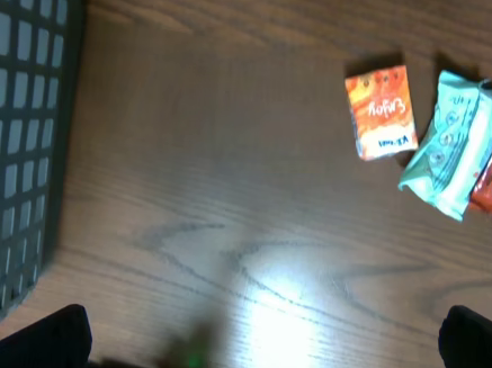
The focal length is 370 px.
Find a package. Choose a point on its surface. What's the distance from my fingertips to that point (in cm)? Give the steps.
Where the fingertips would meet: at (260, 325), depth ≈ 9.5 cm
Package: at (377, 89), depth ≈ 31.5 cm
Forward = object depth - fingertip depth = 31.5 - 9.5 = 22.0 cm
Right of the fingertips ≈ 9.9 cm
Down from the fingertips ≈ -12.6 cm
Distance = sqrt(forward^2 + right^2 + down^2) = sqrt(22.0^2 + 9.9^2 + (-12.6)^2) = 27.2 cm
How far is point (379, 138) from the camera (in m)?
0.322
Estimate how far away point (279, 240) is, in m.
0.383
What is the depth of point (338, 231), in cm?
37.6
